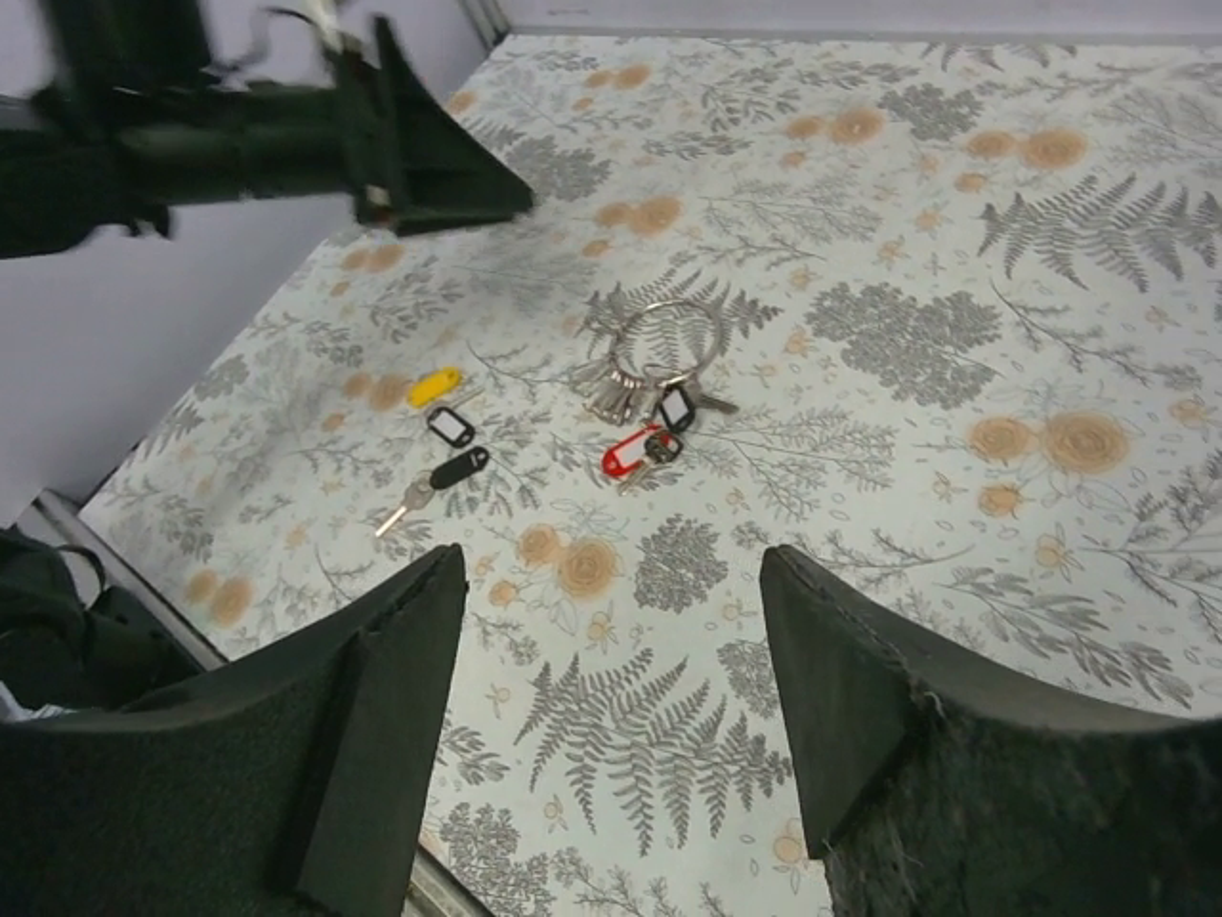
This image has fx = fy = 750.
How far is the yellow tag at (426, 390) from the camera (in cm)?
60.2
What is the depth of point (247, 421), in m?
0.666
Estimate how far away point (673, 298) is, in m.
0.558
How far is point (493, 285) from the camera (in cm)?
64.1
